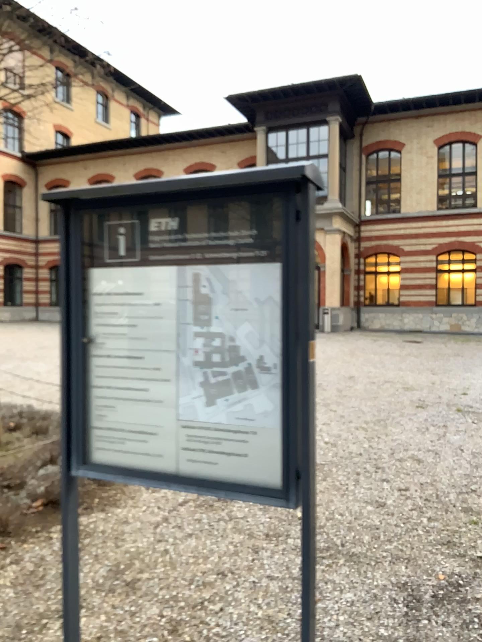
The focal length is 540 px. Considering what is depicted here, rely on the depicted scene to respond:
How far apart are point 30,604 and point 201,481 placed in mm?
1401

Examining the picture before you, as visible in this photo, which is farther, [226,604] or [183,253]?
[226,604]

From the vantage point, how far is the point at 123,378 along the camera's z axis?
2.15 m

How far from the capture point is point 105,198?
2.12m

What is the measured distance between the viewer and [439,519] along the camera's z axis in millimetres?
3727

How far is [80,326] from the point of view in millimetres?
2219

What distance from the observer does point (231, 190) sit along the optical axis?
1893 mm

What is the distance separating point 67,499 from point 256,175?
1.51m

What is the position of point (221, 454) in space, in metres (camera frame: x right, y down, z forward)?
(-0.07, 0.51, 1.98)

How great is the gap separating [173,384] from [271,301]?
1.66 feet

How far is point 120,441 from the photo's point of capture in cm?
216

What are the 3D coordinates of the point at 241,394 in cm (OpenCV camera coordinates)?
(0, 29, 194)

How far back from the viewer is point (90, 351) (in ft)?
7.24

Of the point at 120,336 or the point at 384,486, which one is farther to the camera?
the point at 384,486

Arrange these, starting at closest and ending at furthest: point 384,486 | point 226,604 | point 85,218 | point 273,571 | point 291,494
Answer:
point 291,494, point 85,218, point 226,604, point 273,571, point 384,486

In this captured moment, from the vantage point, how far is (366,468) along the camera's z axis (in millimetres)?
4723

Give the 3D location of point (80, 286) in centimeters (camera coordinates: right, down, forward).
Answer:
(-66, -12, 222)

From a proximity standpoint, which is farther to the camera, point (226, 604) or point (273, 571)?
point (273, 571)

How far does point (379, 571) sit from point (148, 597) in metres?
1.28

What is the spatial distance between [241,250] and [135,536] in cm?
229

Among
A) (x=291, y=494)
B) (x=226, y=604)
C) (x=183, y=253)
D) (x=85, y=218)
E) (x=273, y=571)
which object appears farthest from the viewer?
(x=273, y=571)

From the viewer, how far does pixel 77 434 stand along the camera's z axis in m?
2.23

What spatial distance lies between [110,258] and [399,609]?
7.32 feet
